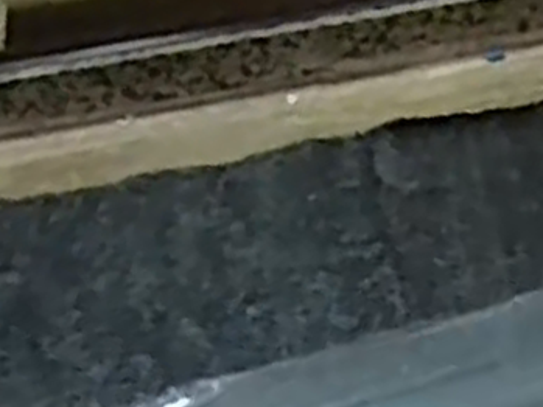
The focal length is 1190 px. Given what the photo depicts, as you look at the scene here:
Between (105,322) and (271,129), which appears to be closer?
(105,322)

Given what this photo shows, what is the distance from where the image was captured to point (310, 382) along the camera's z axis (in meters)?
0.337

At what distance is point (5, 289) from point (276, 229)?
0.091 m

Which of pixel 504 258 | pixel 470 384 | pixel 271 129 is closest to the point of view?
pixel 470 384

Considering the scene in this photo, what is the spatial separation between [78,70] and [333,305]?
0.125m

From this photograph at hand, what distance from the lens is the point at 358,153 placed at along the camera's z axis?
406mm

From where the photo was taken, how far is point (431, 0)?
42.5cm

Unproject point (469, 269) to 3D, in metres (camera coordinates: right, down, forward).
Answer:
(0.062, 0.021, 0.375)

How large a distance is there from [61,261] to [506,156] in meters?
0.153

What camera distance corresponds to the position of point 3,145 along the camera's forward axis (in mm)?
428

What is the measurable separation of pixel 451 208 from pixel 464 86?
0.198 feet

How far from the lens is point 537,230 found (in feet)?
1.258

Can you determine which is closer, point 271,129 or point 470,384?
point 470,384

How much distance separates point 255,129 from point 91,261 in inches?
3.21

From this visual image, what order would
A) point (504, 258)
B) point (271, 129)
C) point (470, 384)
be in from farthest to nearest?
point (271, 129)
point (504, 258)
point (470, 384)

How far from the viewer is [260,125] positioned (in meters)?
0.431

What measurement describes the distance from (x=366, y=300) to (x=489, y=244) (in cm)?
4.5

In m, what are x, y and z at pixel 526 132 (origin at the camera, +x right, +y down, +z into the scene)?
(0.087, -0.024, 0.408)

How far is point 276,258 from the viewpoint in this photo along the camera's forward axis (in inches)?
15.15

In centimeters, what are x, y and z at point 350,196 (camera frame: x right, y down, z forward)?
(2.6, -0.2, 39.5)

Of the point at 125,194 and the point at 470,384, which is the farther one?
the point at 125,194

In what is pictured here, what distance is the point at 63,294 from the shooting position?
382 millimetres

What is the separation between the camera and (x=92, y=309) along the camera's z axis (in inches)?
14.85
